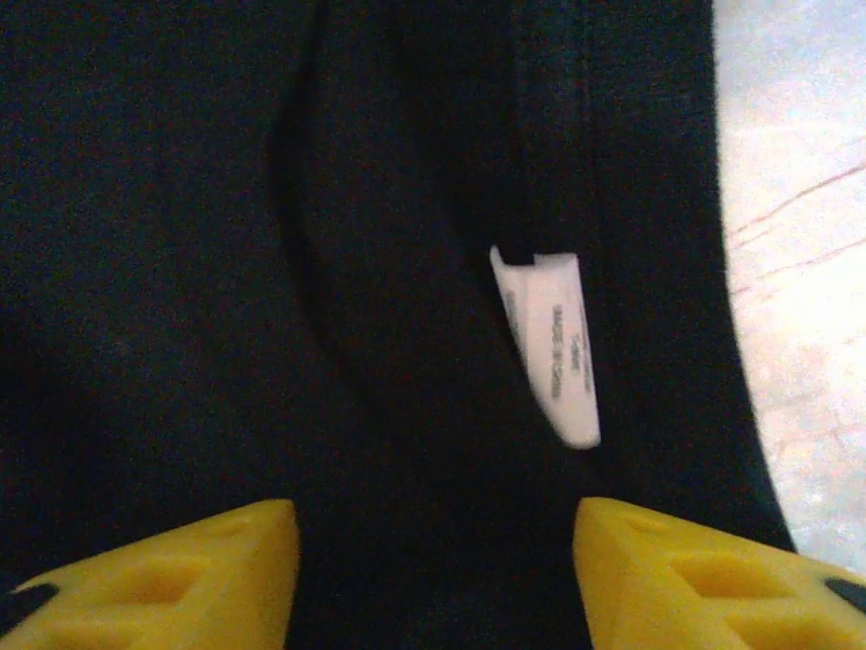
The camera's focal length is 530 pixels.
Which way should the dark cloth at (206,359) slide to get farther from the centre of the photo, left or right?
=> Left.
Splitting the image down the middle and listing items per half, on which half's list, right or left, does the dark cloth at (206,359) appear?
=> Left.
